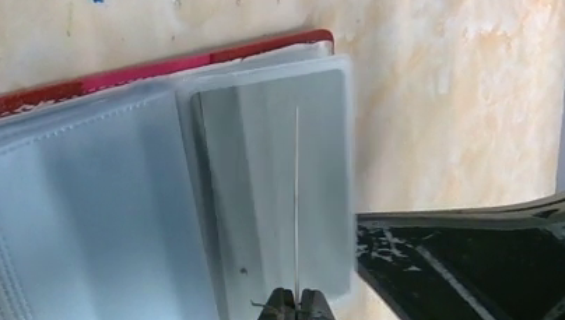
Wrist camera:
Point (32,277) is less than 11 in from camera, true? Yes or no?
Yes.
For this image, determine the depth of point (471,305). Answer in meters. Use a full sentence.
From where the picture was taken, point (471,305) is about 0.205 m away.
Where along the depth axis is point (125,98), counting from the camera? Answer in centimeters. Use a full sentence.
Along the camera's viewing axis, point (125,98) is 16.7 cm out.
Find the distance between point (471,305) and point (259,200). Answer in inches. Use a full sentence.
The distance separating point (471,305) and point (259,200) is roughly 3.3 in.
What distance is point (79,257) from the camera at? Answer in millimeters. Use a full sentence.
Point (79,257) appears at a camera distance of 159 mm.
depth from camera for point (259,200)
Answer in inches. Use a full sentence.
The z-distance from the camera to point (259,200) is 7.6 in.
